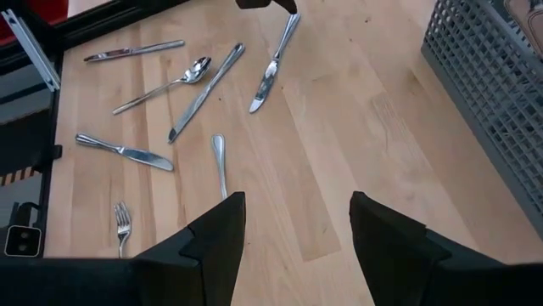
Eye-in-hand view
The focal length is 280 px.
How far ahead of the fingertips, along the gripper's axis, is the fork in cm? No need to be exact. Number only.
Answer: 26
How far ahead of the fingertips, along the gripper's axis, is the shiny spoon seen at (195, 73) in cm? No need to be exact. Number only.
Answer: 40
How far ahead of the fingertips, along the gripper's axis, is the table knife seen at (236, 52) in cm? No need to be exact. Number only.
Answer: 42
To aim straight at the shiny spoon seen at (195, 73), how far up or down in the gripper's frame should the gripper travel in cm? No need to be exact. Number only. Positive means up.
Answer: 2
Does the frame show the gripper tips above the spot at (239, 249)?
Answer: yes
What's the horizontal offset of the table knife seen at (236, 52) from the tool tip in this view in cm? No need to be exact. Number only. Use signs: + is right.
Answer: -8
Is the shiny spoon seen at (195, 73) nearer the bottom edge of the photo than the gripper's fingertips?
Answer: no
